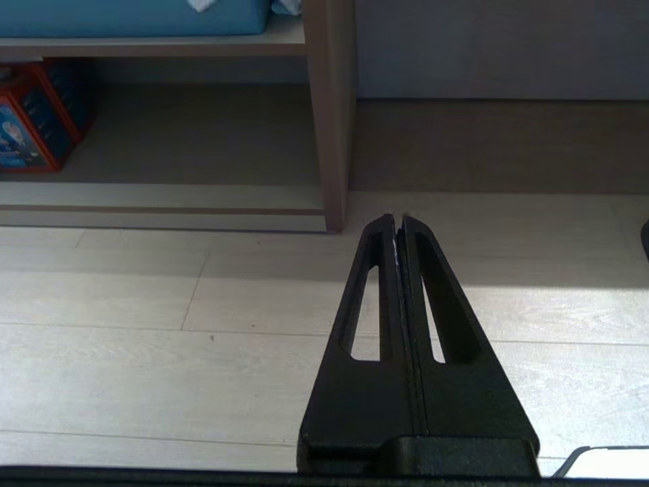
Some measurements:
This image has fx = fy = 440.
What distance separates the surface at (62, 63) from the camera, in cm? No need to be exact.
The surface at (62, 63) sits about 109 cm away.
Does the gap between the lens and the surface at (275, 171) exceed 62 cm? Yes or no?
Yes
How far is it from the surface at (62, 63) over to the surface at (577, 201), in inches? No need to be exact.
Roughly 49 in in a straight line.
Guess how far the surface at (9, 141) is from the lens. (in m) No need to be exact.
Its depth is about 1.01 m.
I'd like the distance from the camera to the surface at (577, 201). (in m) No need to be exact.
It's 0.97 m away.
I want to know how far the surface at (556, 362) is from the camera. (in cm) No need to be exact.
Roughly 74 cm.
